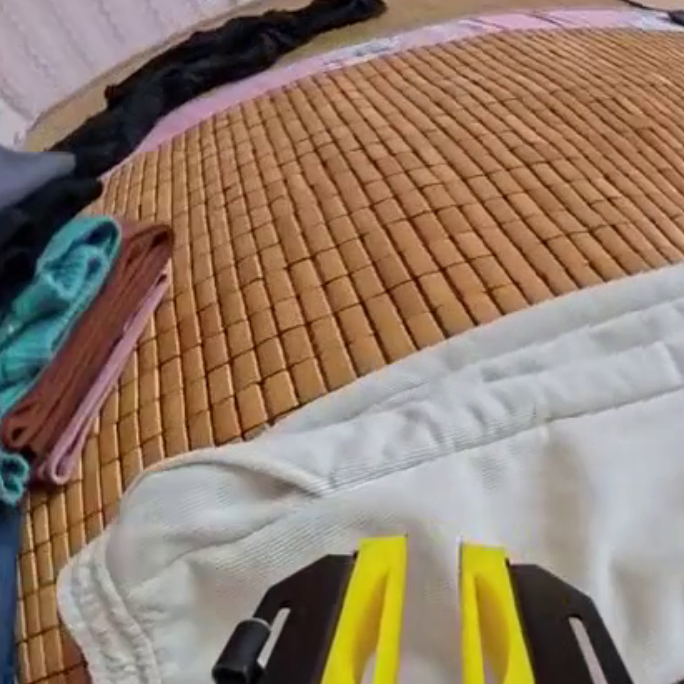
Question: how far away is the point at x=530, y=177 from the camera in this shot
(in m) A rough figure will do.
Answer: about 0.53m

Question: Tell me how far into the scene the point at x=518, y=250 sits, measured from the camera. (in m) A rough figure will do.
Answer: about 0.45m

Question: Give the depth of the point at x=278, y=355 relative to the camera. (in m) A rough figure will do.
Answer: about 0.44m

Question: Compared with the point at x=431, y=233, is the point at x=29, y=381 closer to the camera? Reply YES or NO.
Answer: YES

